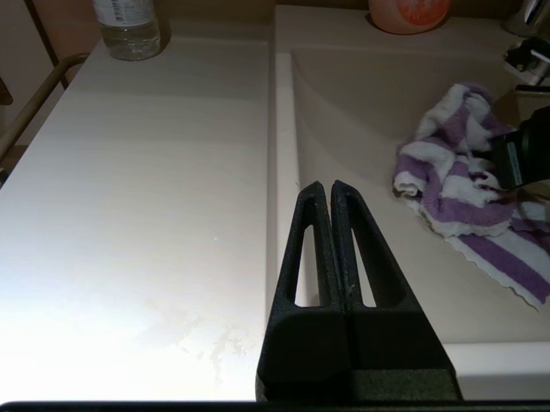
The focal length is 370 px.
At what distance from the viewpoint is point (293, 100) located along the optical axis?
313 millimetres

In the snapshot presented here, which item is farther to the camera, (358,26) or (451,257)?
(358,26)

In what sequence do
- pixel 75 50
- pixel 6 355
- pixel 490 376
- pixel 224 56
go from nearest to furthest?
pixel 490 376, pixel 6 355, pixel 224 56, pixel 75 50

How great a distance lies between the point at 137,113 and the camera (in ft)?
1.307

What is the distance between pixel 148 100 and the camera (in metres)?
0.413

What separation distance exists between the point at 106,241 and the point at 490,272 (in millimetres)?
346

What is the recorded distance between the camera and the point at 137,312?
0.254 metres

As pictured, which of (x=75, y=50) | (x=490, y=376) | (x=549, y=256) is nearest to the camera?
(x=490, y=376)

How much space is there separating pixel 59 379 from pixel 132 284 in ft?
0.230

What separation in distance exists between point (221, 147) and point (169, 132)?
0.058 meters

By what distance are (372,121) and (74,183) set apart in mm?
318

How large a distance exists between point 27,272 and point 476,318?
364 millimetres

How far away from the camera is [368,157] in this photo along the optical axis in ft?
1.384

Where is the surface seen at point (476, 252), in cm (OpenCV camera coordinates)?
(20.2, 4.7, 35.8)

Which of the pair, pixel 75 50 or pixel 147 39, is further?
pixel 75 50

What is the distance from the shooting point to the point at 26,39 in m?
0.529

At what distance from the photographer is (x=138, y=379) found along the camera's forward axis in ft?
0.738

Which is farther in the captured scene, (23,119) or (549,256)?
(23,119)

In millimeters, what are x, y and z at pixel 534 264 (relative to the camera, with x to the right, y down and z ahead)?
(254, 58, 346)

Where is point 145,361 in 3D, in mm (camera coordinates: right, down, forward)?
(-81, 97, 233)

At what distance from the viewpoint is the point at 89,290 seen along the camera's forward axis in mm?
265

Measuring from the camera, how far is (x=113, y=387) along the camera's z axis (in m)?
0.222

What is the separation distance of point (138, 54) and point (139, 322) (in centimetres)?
34.5
